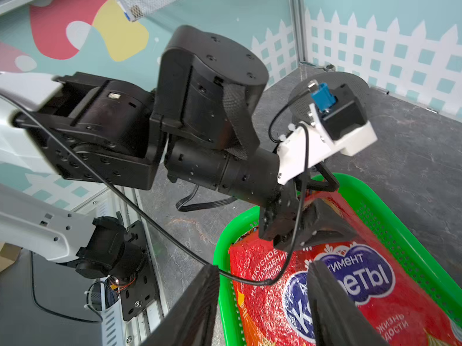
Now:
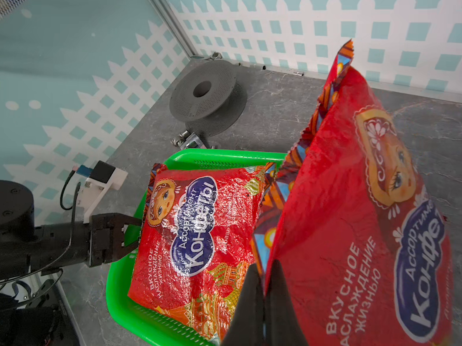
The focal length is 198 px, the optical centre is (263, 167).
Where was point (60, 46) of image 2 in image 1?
[211, 22]
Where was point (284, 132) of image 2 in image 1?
[414, 167]
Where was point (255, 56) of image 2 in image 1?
[378, 79]
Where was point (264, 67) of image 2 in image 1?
[388, 92]
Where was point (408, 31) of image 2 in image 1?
out of view
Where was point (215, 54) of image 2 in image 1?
[330, 66]
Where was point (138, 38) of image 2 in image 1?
[267, 32]
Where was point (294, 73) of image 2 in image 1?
[427, 109]
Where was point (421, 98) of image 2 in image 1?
out of view
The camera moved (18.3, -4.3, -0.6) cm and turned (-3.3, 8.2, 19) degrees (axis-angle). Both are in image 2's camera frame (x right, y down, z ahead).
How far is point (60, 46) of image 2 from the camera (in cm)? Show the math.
In image 1: (211, 22)
Lens distortion: small, but non-square pixels can throw off triangulation
Depth by eye ≈ 51.6 cm
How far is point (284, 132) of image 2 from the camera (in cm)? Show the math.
In image 1: (414, 167)
Lens distortion: small
With the camera's turn undone = (414, 167) rotated by (3.3, -8.2, -19) degrees = (366, 115)
Shift in x = 366 − 284 = 82 px
Pixels from centre = 366 − 263 = 103 px
Depth = (focal length × move right − pixels from centre × move ahead) ÷ shift = (198 × 18.3 − 103 × (-0.6)) ÷ 82 = (3623.4 − (-61.8)) ÷ 82 = 3685.2 ÷ 82 = 44.9 cm
